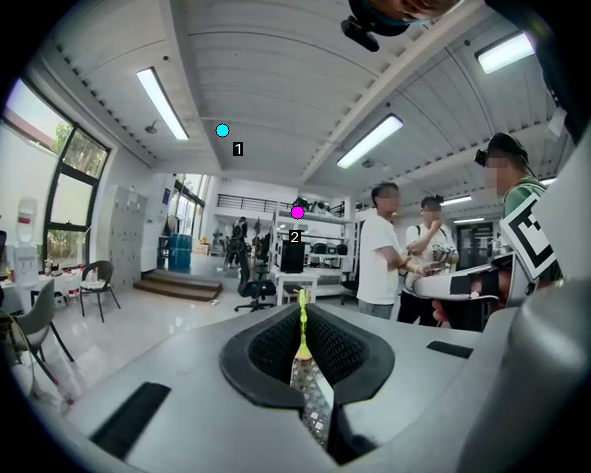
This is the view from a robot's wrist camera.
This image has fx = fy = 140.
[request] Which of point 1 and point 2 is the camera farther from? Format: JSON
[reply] {"result": "point 2"}
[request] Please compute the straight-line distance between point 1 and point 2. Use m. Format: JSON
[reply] {"result_m": 2.0}
